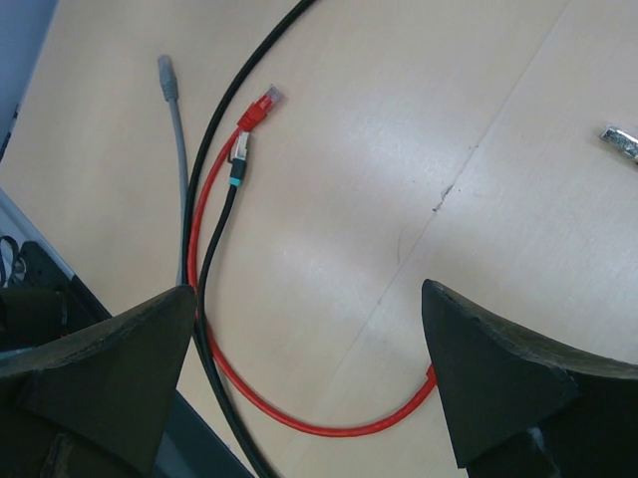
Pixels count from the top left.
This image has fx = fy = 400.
Depth estimate for the surface at x=439, y=361, please. (in cm) 12.8 cm
i need the depth for the surface at x=225, y=228
(in cm) 32.8 cm
From where the camera sits, does the surface at x=169, y=125 lie nearer than the surface at x=485, y=327? Write 1 for yes and 0 for no. 0
What's the distance to the surface at x=384, y=450 from the camera position? (in cm) 25.9 cm
So how far away from us is the surface at x=608, y=206 in this picture? (in cm) 20.9 cm
what depth is the surface at x=345, y=358 at
(in cm) 27.5 cm
